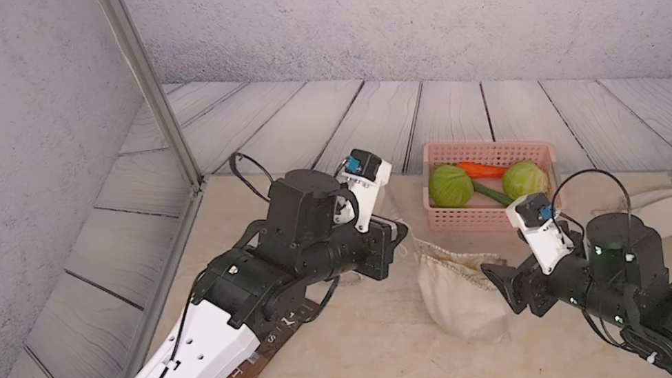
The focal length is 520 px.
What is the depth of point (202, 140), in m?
1.19
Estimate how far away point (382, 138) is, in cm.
118.5
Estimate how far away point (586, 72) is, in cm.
106.5
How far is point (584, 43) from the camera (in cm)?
101.8
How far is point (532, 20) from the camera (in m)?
0.98
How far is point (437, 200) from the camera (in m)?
1.14
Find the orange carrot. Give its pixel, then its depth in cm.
(475, 170), 122.0 cm
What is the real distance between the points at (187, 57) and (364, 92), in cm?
35.8
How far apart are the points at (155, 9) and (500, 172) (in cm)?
77.1
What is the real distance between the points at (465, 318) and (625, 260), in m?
0.35
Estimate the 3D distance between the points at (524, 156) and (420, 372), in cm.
56.1
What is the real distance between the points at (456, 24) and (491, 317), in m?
0.55
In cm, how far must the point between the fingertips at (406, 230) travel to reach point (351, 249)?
12.6
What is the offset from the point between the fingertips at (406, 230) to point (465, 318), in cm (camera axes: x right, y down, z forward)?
9.1, 14.3, 12.0
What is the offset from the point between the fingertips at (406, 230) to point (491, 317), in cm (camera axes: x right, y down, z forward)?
13.1, 14.1, 11.7
